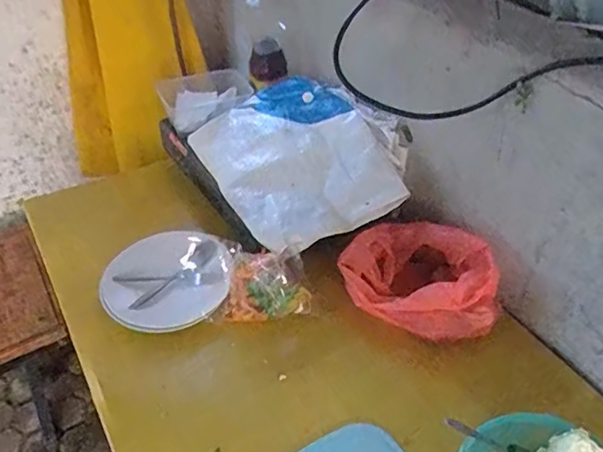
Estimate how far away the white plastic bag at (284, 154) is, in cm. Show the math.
Edges: (236, 213), (394, 120)
Actual size ≈ 31.7 cm
Size in the image = √((394 − 236)² + (213 − 120)²) = 183 px
Focal length ≈ 540 px
Distance from the camera = focal length × actual size ÷ size in the image = 540 × 31.7 ÷ 183 = 93.5 cm
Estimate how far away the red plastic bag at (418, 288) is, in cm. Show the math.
Edges: (340, 273), (499, 273)
Actual size ≈ 24.5 cm
Size in the image = 499 − 340 = 159 px
Distance from the camera = focal length × actual size ÷ size in the image = 540 × 24.5 ÷ 159 = 83.2 cm
